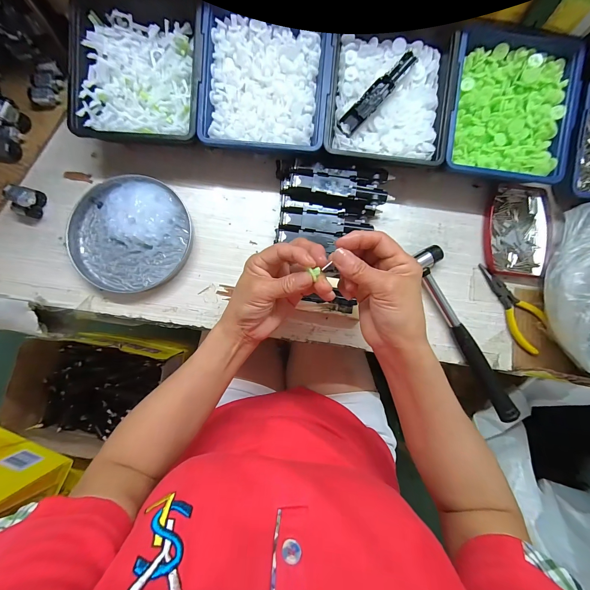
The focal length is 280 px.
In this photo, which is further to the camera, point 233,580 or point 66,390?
point 66,390

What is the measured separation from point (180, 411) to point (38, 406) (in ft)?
2.127

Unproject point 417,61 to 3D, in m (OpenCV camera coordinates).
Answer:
(0.147, -0.280, 0.335)

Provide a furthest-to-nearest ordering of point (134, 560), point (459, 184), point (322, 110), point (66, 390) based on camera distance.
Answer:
point (66, 390) → point (459, 184) → point (322, 110) → point (134, 560)

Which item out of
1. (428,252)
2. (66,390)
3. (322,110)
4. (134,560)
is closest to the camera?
(134,560)

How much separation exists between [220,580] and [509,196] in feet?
1.656

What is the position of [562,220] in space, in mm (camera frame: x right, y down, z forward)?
(352, -98, 368)

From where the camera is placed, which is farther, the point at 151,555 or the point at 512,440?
the point at 512,440

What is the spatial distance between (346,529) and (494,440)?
40.1 cm

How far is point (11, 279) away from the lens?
34.7cm

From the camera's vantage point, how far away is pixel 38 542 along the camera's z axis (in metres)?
0.175

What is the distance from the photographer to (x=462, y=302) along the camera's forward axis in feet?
1.211

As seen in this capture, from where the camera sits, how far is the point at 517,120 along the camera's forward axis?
0.340 meters

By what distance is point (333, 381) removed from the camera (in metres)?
0.465

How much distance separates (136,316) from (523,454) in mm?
613

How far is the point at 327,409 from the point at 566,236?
0.383 meters

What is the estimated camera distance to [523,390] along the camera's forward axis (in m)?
0.461

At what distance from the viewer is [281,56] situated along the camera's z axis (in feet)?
1.098

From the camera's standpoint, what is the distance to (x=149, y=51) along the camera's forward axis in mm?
336

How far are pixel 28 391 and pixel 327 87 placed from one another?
83.8 cm

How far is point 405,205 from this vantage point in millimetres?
379

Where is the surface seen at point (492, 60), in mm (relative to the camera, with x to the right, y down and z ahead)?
(237, -282, 336)

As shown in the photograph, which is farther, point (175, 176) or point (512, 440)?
point (512, 440)
